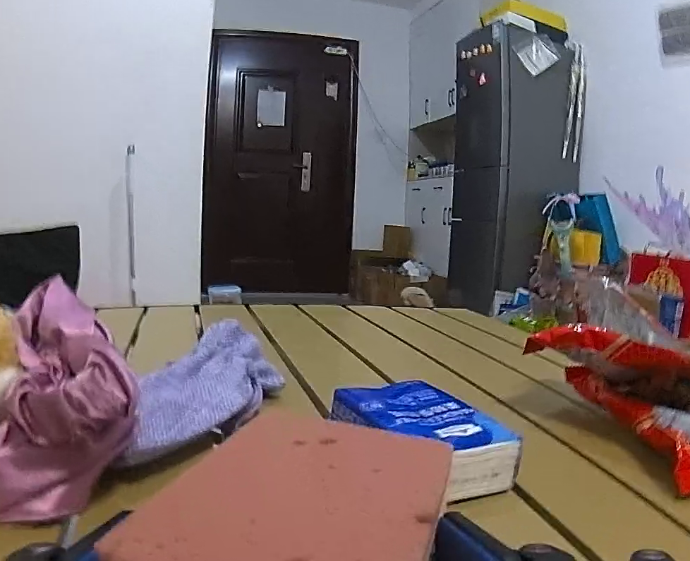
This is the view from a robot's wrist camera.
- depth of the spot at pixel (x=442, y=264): 3.72 metres
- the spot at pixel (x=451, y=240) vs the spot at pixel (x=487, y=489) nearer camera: the spot at pixel (x=487, y=489)
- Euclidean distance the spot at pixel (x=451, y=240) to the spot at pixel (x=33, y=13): 2.50 metres
